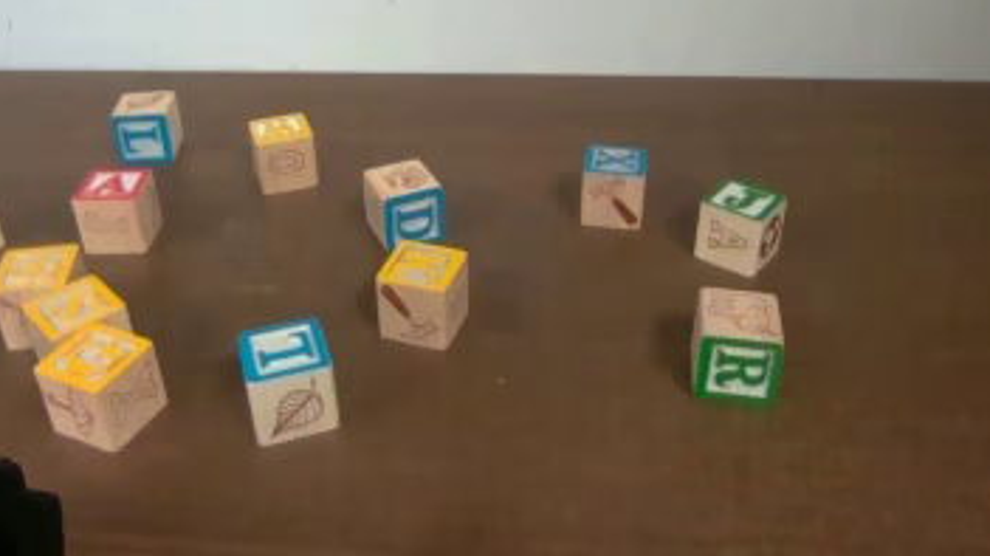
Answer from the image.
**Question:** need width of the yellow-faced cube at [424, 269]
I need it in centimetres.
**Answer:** 3.6

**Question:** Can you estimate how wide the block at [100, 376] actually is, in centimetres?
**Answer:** 4.5

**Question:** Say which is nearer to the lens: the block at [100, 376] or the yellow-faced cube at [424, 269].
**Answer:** block

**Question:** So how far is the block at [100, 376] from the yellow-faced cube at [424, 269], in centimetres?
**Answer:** 12.6

